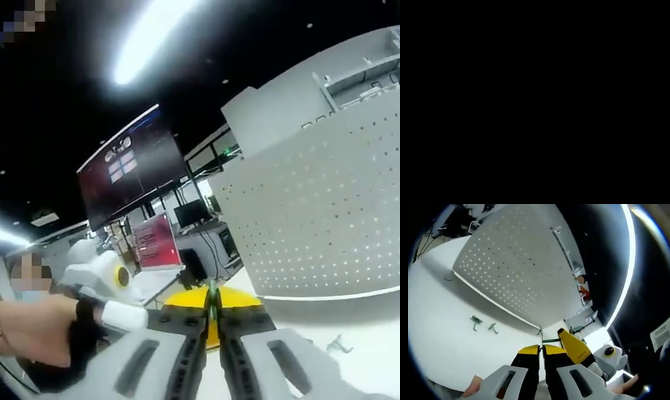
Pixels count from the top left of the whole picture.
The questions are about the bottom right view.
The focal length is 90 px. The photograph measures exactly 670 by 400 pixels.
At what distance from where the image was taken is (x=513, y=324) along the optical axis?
1.399 feet

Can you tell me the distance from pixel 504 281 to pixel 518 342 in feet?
0.92

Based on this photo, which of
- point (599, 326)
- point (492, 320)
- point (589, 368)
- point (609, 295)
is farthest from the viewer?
point (599, 326)

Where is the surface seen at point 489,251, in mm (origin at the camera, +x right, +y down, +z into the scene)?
(-165, -172, 209)

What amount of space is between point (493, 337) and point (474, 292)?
0.20 metres

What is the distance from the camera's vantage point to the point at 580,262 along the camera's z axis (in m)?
2.99

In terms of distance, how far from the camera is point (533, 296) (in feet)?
1.31

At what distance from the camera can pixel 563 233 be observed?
2.03m

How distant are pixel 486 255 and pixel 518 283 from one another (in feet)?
0.56

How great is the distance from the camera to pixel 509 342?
1.086ft

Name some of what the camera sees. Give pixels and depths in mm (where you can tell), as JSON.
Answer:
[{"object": "white table", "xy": [441, 327]}, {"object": "white perforated mounting plate", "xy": [518, 265], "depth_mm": 279}]

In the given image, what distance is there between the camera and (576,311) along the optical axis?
0.60m

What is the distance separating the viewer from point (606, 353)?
0.12 meters

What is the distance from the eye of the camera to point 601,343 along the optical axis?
3.81 meters

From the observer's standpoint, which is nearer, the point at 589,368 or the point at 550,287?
the point at 589,368

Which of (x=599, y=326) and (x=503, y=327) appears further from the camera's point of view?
(x=599, y=326)

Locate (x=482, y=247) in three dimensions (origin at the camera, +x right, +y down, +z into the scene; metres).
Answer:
(-0.186, -0.183, 0.190)

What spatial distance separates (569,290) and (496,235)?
40.7 cm
